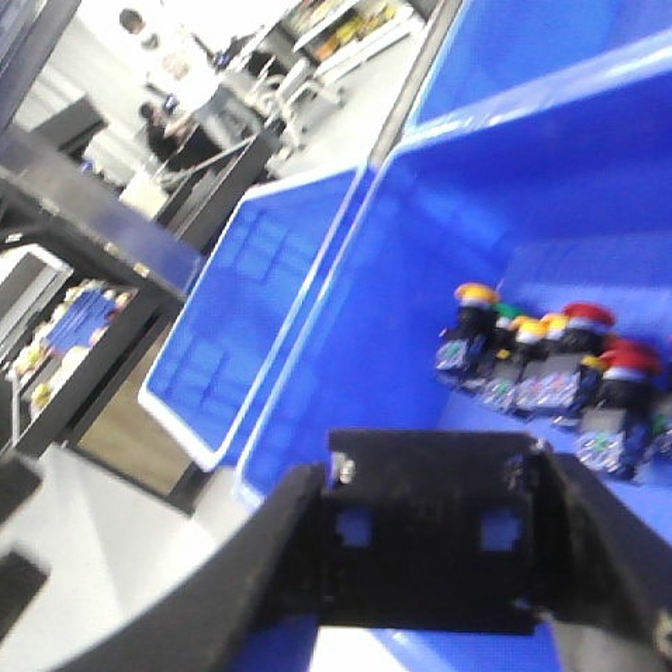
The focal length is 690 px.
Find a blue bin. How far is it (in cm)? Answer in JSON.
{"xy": [204, 387], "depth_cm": 99.0}
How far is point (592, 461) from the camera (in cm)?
41.4
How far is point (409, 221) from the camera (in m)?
0.61
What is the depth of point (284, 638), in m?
0.08
